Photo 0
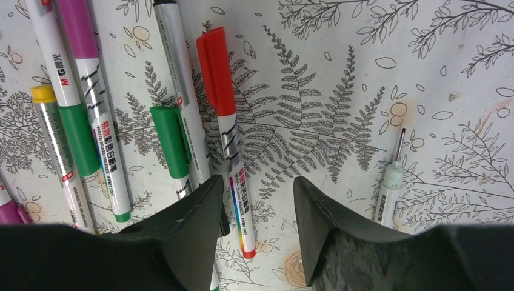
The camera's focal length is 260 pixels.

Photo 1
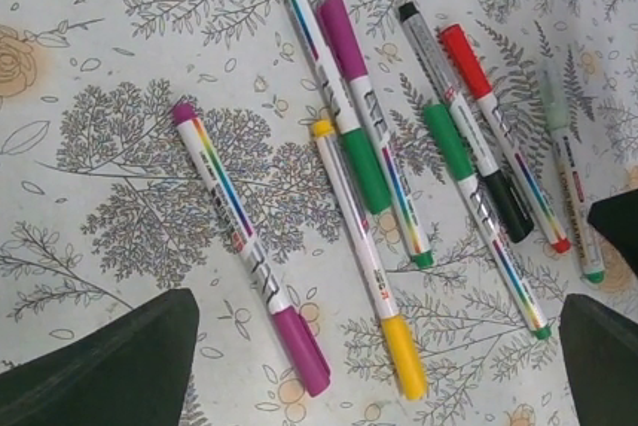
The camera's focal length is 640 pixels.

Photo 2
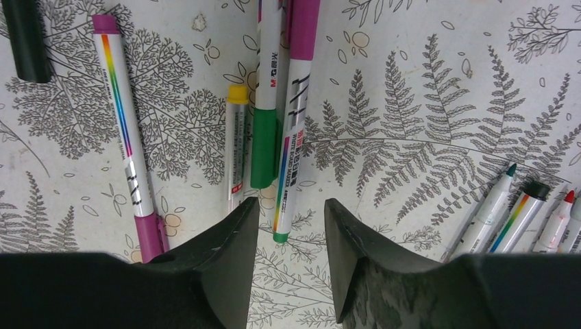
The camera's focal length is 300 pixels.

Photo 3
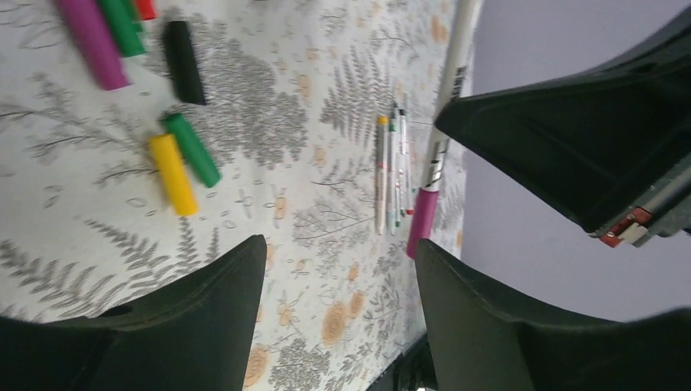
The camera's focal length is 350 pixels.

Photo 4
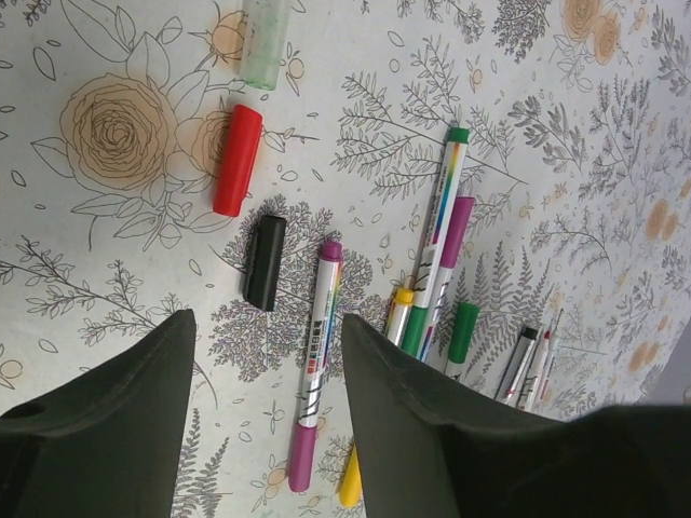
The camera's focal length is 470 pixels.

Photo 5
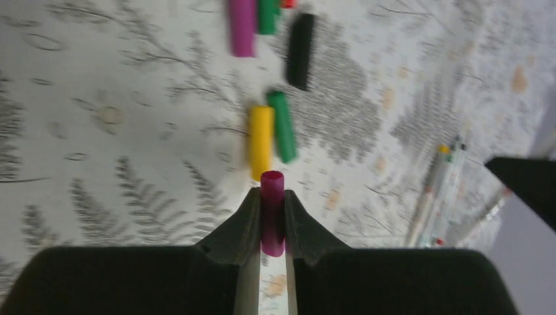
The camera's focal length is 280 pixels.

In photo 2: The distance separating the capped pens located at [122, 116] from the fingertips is 92mm.
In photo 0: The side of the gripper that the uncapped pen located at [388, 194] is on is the right.
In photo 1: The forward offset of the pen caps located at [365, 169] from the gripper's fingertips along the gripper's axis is 139mm.
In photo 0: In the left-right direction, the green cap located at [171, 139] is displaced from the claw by 47mm to the left.
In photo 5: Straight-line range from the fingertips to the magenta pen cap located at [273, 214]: 24mm.
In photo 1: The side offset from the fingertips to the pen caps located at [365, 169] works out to 11mm to the left.
